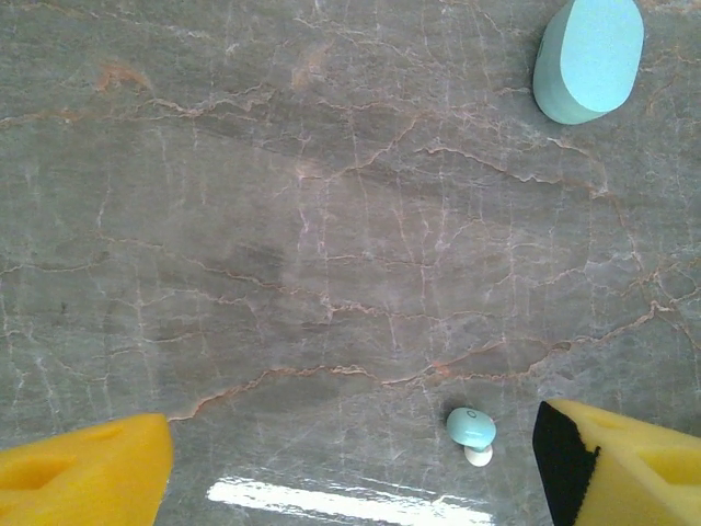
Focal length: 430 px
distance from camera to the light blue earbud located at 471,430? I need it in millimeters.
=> 184 millimeters.
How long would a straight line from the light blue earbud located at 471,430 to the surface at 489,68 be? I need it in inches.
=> About 6.5 inches.
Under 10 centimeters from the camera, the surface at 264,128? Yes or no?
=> no
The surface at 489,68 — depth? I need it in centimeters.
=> About 20.4 centimeters from the camera.
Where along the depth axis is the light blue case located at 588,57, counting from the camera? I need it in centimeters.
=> 18.8 centimeters or so.
